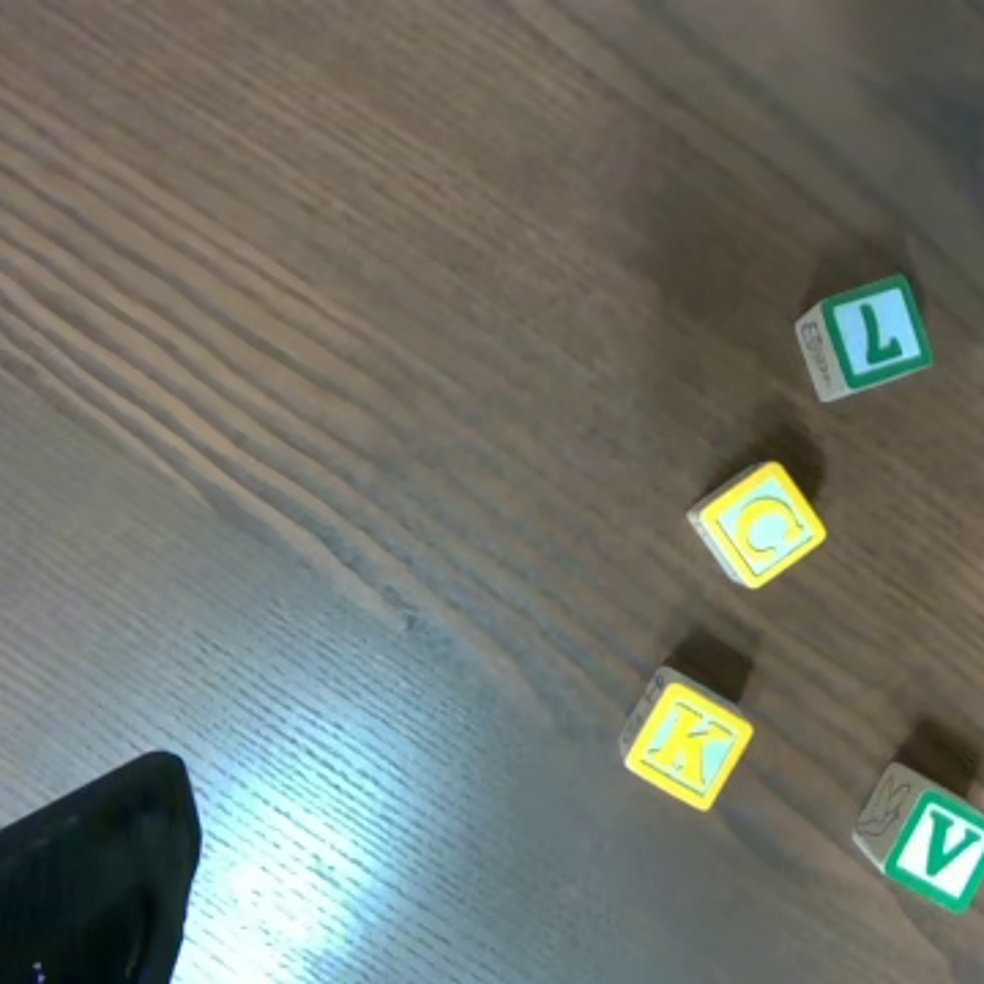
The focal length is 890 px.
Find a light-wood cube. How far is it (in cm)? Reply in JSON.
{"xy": [862, 329], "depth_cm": 27.9}
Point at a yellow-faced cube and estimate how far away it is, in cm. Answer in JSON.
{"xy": [758, 523], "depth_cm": 27.5}
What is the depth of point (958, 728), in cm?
30.7
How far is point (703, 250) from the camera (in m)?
0.308
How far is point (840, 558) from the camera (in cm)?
30.7
